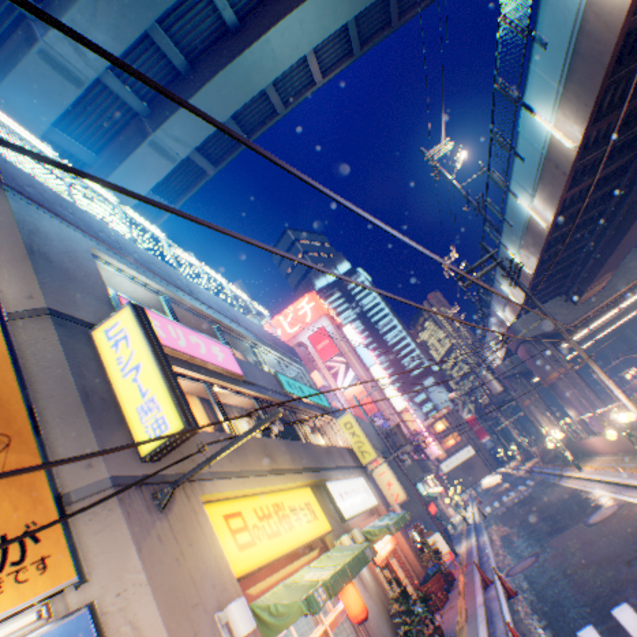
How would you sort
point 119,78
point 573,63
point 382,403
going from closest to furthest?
point 573,63, point 119,78, point 382,403

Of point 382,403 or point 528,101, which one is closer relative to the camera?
point 528,101

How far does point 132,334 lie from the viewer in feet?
23.9

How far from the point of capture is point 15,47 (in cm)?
1723

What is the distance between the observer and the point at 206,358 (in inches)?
434

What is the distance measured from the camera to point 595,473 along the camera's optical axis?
19.3m

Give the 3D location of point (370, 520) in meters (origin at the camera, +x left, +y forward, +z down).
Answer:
(-1.98, 16.02, 7.65)

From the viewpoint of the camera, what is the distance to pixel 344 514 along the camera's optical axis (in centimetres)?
1330

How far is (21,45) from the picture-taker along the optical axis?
56.1 ft

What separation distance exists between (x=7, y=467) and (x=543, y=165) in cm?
1754

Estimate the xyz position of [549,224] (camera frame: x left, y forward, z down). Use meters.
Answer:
(-9.62, 18.04, -3.85)

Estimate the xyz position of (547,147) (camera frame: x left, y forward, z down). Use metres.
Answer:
(-7.90, 15.04, -5.80)

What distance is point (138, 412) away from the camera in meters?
6.80

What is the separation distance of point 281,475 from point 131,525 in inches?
219

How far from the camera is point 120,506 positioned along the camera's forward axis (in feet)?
18.3

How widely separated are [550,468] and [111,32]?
34822 mm

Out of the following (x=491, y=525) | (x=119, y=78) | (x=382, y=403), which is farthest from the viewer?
(x=382, y=403)

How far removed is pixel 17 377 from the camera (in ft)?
19.6

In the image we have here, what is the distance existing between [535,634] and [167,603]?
8.45 meters

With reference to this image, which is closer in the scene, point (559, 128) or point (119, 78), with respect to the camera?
point (559, 128)

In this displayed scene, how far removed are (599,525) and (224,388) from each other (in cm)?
1237

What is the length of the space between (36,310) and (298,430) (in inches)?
449

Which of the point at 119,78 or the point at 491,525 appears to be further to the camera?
the point at 491,525
